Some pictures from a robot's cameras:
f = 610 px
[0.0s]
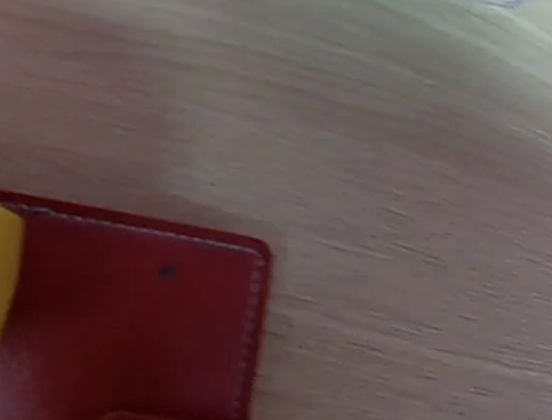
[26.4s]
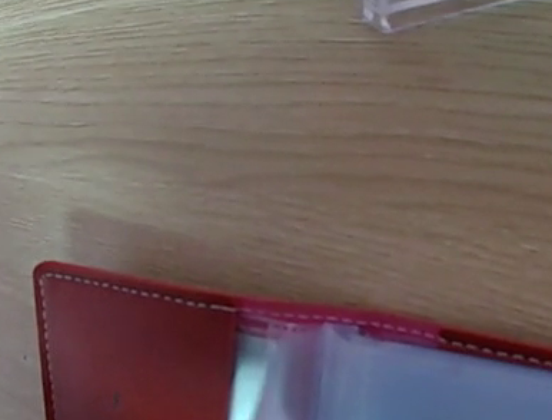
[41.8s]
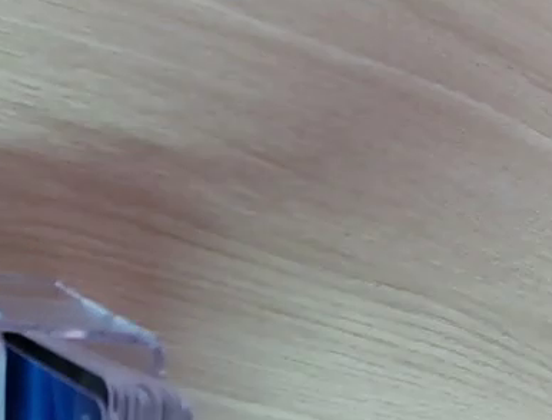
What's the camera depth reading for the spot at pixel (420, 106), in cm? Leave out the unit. 20.1
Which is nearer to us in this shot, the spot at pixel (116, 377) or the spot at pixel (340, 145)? spot at pixel (116, 377)
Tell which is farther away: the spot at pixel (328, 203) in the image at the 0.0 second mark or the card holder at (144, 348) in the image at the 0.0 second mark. spot at pixel (328, 203) in the image at the 0.0 second mark
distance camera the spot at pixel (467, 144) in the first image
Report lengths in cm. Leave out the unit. 16.3
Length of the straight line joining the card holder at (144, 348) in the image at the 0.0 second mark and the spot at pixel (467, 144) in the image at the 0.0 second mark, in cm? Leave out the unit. 10.3
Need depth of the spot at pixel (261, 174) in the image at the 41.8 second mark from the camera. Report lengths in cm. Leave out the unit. 18.4
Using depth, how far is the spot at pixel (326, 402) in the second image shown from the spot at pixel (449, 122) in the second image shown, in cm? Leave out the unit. 5.8
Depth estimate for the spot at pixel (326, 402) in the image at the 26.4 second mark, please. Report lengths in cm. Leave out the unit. 11.4
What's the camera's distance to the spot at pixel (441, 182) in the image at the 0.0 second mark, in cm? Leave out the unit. 15.9
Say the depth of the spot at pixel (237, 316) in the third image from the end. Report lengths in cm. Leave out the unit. 13.0
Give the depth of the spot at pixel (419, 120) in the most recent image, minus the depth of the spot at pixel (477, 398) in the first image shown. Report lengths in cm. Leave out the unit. 4.7
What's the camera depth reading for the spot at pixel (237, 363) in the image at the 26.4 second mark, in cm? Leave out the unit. 12.6
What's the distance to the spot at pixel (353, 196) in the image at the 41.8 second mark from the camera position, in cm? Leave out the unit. 19.3
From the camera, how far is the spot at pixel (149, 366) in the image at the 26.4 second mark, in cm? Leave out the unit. 14.0
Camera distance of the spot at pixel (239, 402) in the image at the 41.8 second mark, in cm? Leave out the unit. 18.2
